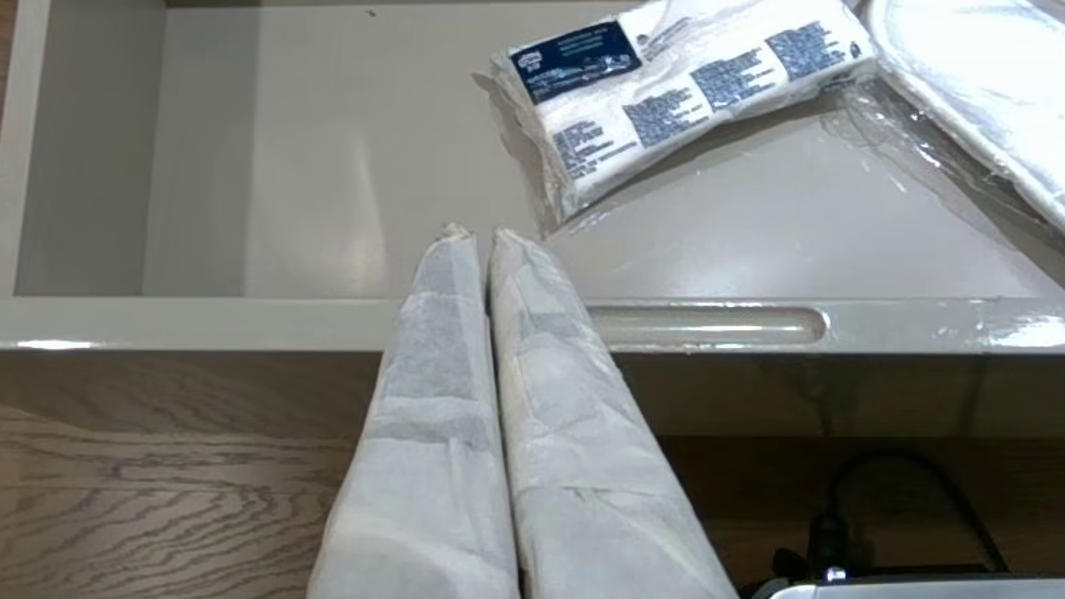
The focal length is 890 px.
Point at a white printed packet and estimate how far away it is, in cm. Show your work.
Position in the image: (745, 40)
Edge pixels: (531, 138), (844, 4)
Size in the image = sqrt((844 - 531)^2 + (138 - 4)^2) = 340 px
True size: about 19.3 cm
Distance = focal length * true size / size in the image = 890 * 19.3 / 340 = 50.5 cm
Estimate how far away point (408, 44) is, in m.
0.569
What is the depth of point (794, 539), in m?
0.848
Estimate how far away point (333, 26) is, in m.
0.575
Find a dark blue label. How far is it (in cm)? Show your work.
Position in the image: (562, 64)
Edge pixels: (522, 79), (629, 41)
Size in the image = sqrt((629 - 522)^2 + (79 - 41)^2) = 114 px
True size: about 6.8 cm
Distance = focal length * true size / size in the image = 890 * 6.8 / 114 = 53.1 cm
